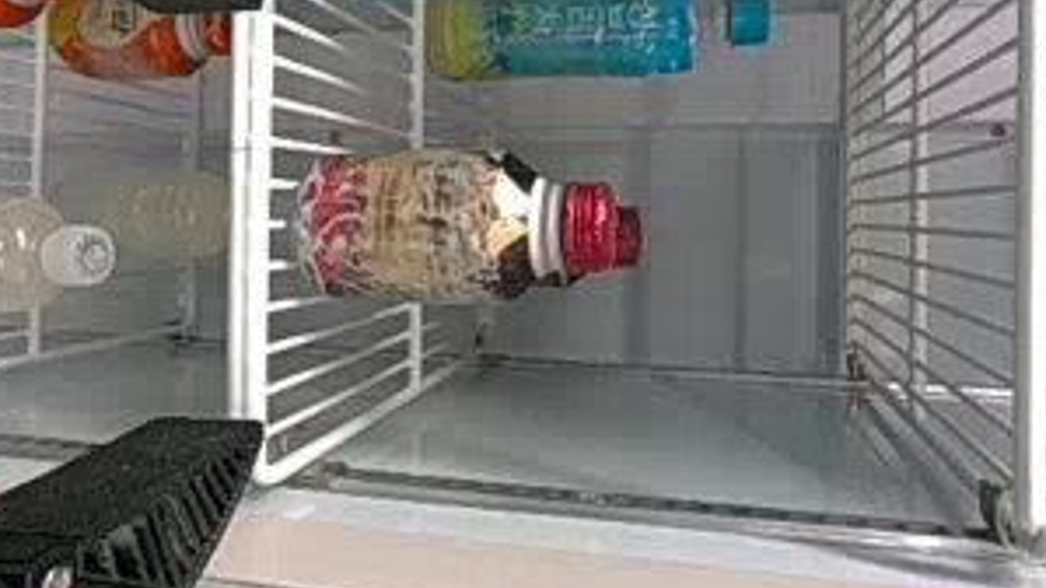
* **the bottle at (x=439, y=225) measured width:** 6.2 cm
